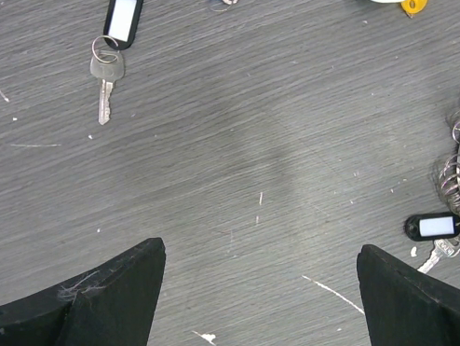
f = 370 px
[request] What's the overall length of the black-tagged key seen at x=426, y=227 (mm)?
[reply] I'd put the black-tagged key seen at x=426, y=227 at 47 mm.
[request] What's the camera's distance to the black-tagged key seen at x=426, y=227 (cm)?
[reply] About 30.0 cm from the camera.
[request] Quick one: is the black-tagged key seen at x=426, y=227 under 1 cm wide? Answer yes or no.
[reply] No.
